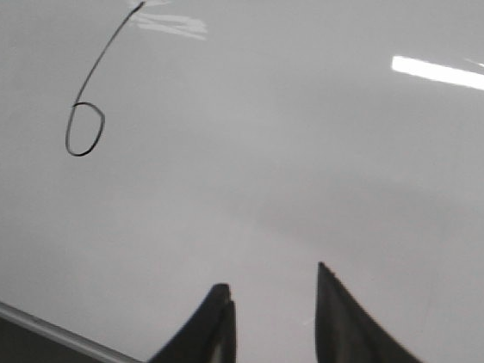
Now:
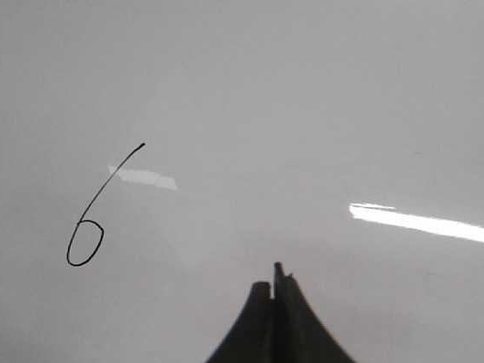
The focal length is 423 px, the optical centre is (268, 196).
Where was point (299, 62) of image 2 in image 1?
out of view
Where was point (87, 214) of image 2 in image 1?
[82, 95]
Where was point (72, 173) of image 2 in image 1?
[58, 42]
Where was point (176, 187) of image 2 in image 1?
[184, 65]
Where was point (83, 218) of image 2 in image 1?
[80, 99]
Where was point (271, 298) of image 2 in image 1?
on the gripper
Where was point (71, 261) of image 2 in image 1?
[72, 150]
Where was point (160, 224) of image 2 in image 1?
[168, 111]
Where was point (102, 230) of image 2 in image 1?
[101, 115]
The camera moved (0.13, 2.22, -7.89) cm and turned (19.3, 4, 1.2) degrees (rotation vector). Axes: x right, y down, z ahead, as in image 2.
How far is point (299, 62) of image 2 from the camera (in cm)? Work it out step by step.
Same point in image 1: out of view, so can't triangulate
Depth: about 39.8 cm
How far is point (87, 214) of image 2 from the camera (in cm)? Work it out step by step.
Same point in image 1: (82, 95)
Lens distortion: small
With the camera's turn undone = (82, 95) rotated by (-19.3, -4, -1.2) degrees = (49, 243)
Shift in x = 49 - 87 = -38 px
Pixels from centre = 49 - 268 = -219 px
Depth = (focal length * move right - pixels from centre * move ahead) / shift = (423 * 0.13 - (-219) * (-7.89)) / (-38) = (54.99 - 1727.91) / (-38) = -1672.92 / (-38) = 44.0 cm
